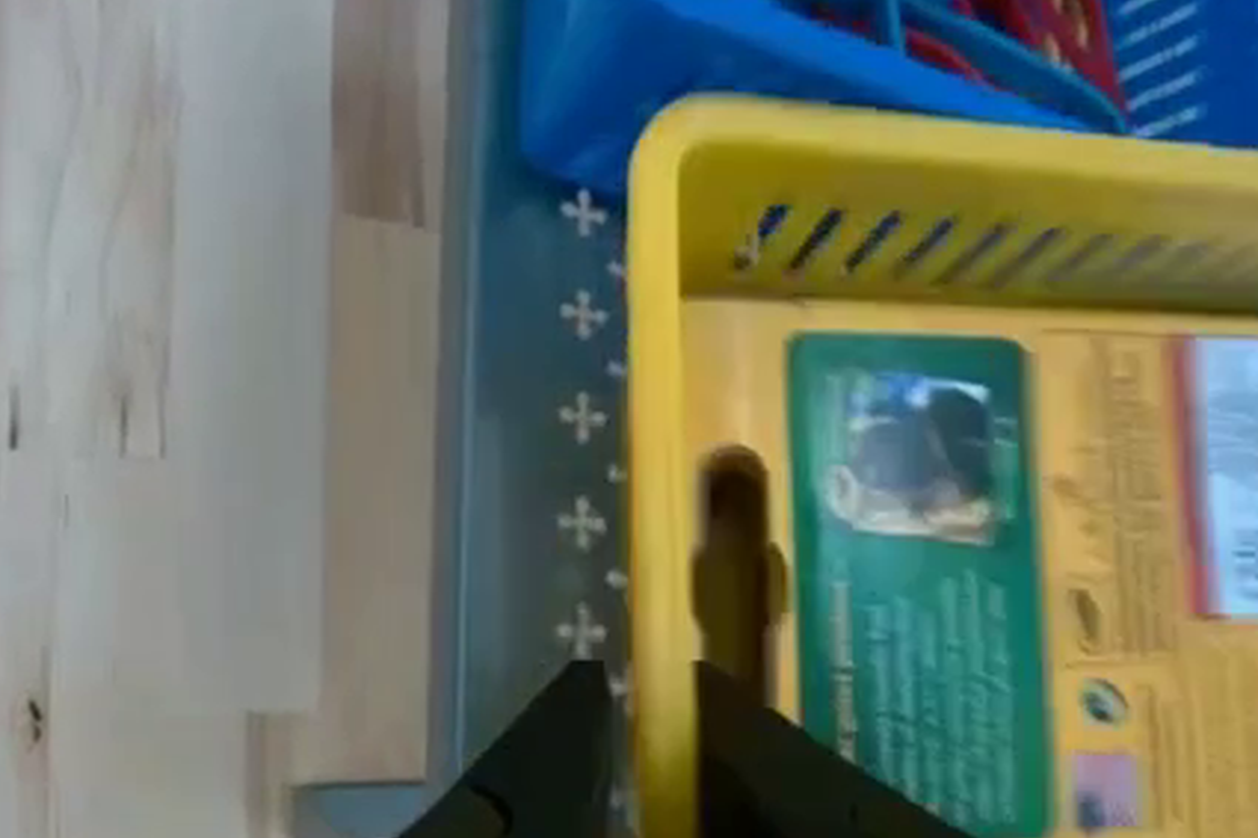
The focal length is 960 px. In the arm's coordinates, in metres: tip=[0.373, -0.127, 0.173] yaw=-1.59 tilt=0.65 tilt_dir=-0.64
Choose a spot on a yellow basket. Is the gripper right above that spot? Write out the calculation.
Yellow basket: at (1232, 232)
Spot straight below the gripper: (323, 687)
Gap right in the picture ≈ 0.072 m
Gap up in the picture ≈ 0.058 m
Picture right, in the arm's axes = (cos(yaw), sin(yaw)) = (cos(-1.59), sin(-1.59)) = (-0.019, -1.000)
Picture up, in the arm's axes = (-sin(yaw), cos(yaw)) = (1.000, -0.019)
Move = gap right · picture right + gap up · picture up = 0.072 · (-0.019, -1.000) + 0.058 · (1.000, -0.019) = (0.057, -0.073) m
Target = tip + move = (0.373, -0.127) + (0.057, -0.073) = (0.430, -0.200) m
Distance to move = √(0.057² + (-0.073)²) = 0.093 m
Lined up (within 0.02 m)? 0.093 ≥ 0.02, so no
